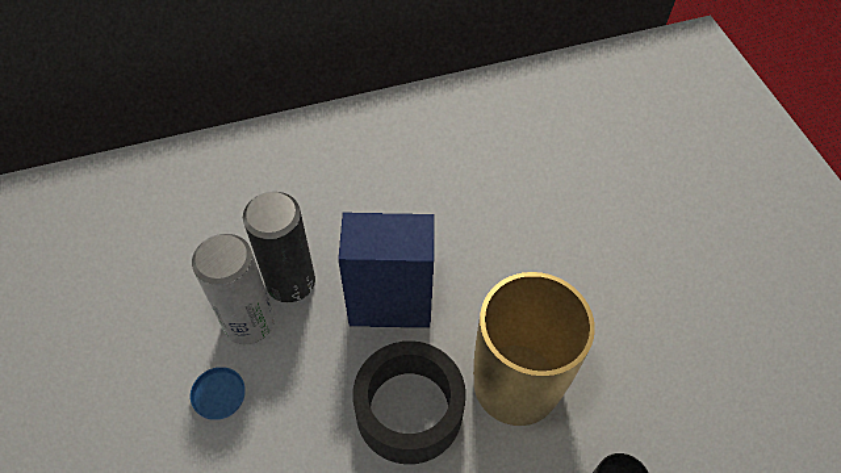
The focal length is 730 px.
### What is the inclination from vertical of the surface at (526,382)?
0 degrees

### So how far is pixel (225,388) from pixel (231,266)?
6 inches

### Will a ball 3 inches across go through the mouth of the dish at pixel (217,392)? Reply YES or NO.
NO

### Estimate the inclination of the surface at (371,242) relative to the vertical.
90 degrees

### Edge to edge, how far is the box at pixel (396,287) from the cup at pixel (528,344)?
2 inches

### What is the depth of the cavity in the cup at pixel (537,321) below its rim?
5 inches

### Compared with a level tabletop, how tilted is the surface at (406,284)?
90 degrees

